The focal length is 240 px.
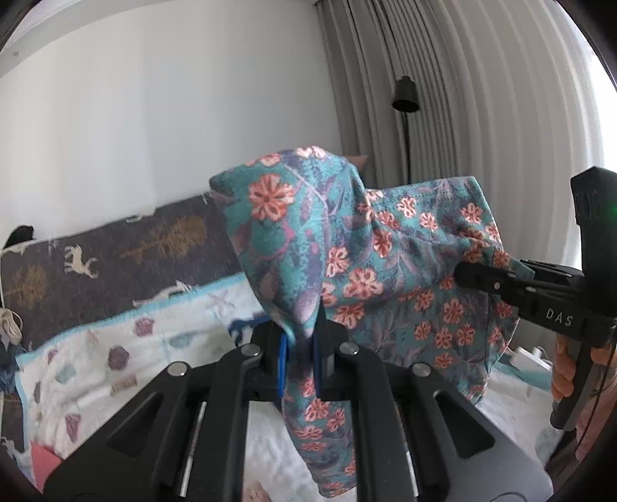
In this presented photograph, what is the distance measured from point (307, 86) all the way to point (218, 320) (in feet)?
4.752

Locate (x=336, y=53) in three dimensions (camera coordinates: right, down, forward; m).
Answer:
(0.268, -1.328, 1.240)

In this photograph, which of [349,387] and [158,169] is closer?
[349,387]

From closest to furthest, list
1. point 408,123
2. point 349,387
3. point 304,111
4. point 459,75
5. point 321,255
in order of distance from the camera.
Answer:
point 349,387 < point 321,255 < point 459,75 < point 408,123 < point 304,111

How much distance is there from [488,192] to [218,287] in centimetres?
121.0

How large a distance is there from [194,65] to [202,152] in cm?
56.6

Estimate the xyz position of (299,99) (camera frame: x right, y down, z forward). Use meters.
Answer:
(0.005, -0.917, 1.311)

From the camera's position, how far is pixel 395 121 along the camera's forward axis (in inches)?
43.68

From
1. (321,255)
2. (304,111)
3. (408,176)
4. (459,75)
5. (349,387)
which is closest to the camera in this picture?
(349,387)

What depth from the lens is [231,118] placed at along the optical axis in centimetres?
117.3

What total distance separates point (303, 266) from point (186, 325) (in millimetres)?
791

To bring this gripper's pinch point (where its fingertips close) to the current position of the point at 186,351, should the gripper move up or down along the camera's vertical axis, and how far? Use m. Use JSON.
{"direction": "down", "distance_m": 0.307}

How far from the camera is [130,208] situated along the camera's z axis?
1.021 metres

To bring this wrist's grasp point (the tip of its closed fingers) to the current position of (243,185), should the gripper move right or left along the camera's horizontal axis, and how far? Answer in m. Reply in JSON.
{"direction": "left", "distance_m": 0.020}

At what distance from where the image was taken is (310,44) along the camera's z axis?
4.052 ft

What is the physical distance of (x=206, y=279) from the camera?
91.2cm

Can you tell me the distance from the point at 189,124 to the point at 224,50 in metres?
0.540

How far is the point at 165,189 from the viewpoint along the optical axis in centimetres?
109.9

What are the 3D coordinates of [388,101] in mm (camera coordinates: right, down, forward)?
(504, -798, 1084)

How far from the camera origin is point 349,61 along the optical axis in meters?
1.167

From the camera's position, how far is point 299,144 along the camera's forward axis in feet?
4.546

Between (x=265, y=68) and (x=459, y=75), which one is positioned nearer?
(x=459, y=75)

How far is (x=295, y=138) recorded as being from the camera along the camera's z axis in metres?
1.366

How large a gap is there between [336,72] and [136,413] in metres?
1.794

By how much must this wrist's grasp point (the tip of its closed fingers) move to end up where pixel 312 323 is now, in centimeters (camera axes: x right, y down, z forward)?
(0.5, -0.6, -4.6)

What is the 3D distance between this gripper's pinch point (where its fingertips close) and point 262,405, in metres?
0.417

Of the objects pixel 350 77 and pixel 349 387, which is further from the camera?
pixel 350 77
